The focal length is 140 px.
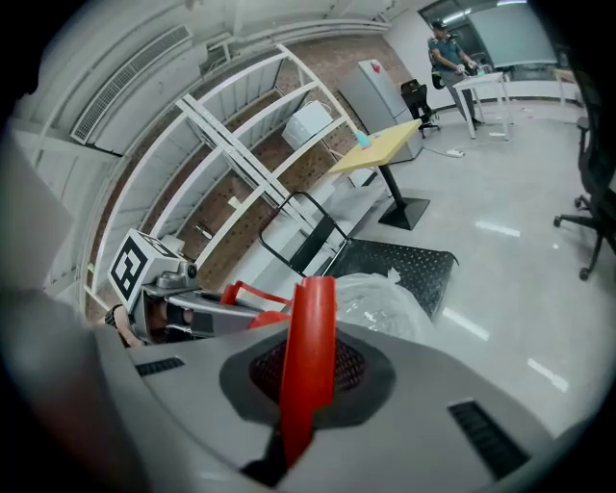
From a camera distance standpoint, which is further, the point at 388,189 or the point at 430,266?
the point at 388,189

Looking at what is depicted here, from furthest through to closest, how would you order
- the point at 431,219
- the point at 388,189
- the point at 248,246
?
the point at 248,246 → the point at 388,189 → the point at 431,219

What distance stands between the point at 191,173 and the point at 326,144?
65.59 inches

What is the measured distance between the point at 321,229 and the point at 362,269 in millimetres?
433

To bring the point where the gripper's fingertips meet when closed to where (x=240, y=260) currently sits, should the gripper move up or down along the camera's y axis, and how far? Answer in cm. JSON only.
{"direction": "down", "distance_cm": 12.3}

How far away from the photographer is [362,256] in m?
1.105

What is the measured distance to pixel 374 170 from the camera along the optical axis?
57.57 inches

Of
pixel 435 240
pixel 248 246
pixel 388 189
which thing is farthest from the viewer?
pixel 248 246

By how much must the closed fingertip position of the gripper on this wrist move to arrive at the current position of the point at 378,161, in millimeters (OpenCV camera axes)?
(370, -521, 580)

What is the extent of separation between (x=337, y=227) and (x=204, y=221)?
1.485 meters

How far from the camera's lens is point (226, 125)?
1.203 m

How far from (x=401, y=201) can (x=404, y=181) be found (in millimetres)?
659

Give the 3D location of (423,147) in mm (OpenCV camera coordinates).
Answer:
(1805, -1604, 1725)

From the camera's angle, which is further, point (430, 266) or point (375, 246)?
point (375, 246)

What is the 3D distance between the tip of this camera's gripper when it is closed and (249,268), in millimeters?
1340

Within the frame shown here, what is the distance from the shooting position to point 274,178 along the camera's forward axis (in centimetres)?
104.3

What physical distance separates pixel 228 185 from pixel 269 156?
23.62 inches

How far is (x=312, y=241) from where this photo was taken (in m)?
1.102

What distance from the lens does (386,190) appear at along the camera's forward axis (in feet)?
5.122

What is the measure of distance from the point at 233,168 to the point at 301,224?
101.2 cm

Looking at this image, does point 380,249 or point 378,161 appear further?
point 380,249

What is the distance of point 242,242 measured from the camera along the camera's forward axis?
1.686m

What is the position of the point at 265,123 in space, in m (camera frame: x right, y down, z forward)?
(-0.441, -1.146, 1.074)

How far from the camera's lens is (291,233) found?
4.031ft

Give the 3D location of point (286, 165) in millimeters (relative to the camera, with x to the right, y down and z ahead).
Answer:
(-206, -643, 1043)

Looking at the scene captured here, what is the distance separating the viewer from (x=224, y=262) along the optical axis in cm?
165.5

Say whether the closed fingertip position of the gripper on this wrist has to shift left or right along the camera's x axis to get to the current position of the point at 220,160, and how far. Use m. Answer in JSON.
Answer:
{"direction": "left", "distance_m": 0.733}
